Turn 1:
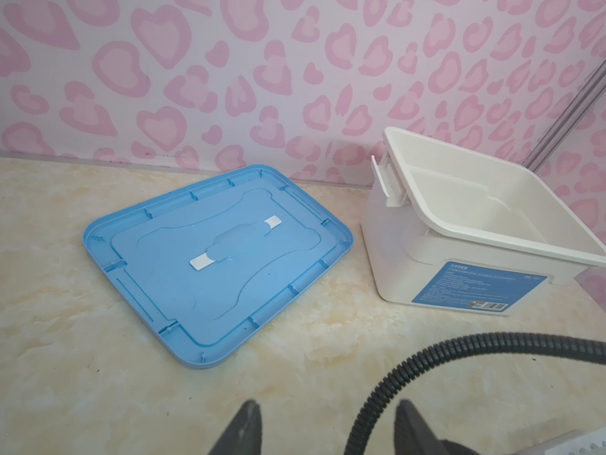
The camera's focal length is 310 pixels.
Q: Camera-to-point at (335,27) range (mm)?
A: roughly 504 millimeters
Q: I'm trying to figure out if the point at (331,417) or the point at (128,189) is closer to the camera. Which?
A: the point at (331,417)
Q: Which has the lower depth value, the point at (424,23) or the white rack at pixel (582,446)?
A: the white rack at pixel (582,446)
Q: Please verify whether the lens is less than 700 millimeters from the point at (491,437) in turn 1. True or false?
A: true
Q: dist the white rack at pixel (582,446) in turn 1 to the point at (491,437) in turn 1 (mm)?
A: roughly 98 millimeters
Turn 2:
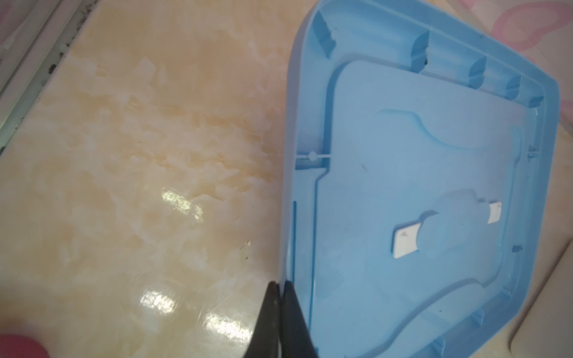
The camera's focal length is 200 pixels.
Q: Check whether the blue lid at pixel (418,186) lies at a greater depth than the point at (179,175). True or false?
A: false
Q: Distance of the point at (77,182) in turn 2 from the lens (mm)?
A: roughly 151 millimeters
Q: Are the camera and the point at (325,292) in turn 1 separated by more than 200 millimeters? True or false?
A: true
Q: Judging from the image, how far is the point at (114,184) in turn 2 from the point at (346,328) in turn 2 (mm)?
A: roughly 192 millimeters
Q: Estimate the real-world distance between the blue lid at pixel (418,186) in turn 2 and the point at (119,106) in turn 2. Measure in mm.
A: roughly 223 millimeters
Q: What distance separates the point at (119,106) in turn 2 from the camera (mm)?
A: roughly 155 millimeters
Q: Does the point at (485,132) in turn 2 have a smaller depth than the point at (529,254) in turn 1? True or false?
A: true
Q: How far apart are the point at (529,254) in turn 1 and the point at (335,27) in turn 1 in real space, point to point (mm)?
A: roughly 431 millimeters
